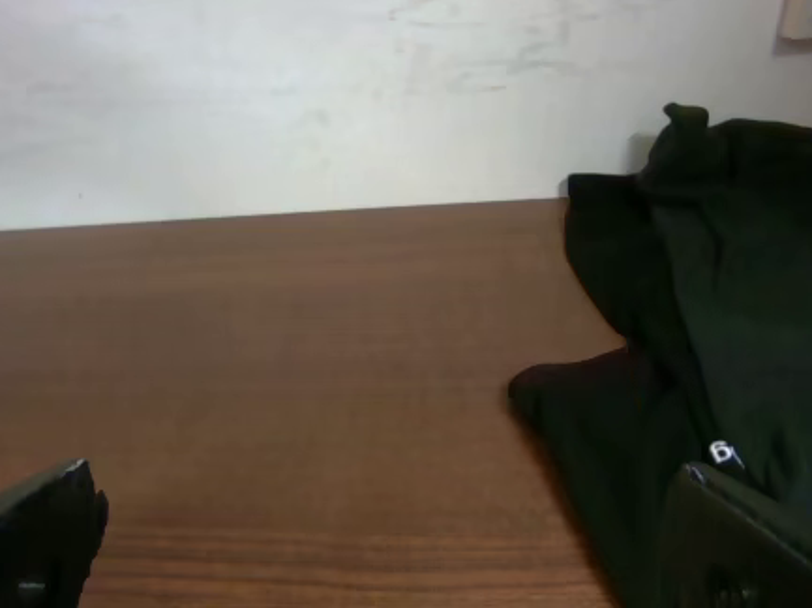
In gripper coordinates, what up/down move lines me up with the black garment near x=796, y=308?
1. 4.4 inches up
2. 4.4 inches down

2. 4.4 inches down

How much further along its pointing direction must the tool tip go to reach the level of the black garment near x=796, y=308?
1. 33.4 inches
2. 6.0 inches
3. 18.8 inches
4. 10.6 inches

4. 10.6 inches

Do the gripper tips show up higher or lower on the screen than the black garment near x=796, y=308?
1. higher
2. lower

2. lower

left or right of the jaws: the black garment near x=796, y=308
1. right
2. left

1. right

